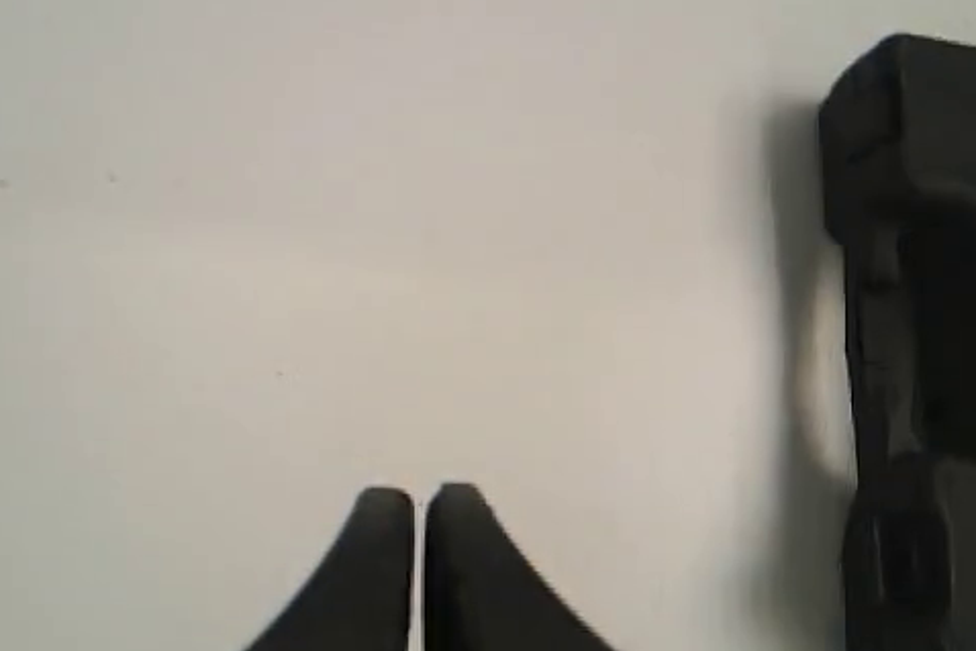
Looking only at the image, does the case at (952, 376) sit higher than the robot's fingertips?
yes
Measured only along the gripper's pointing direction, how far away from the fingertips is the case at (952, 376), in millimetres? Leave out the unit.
257
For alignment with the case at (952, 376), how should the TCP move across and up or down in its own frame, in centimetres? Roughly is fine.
right 20, then down 8
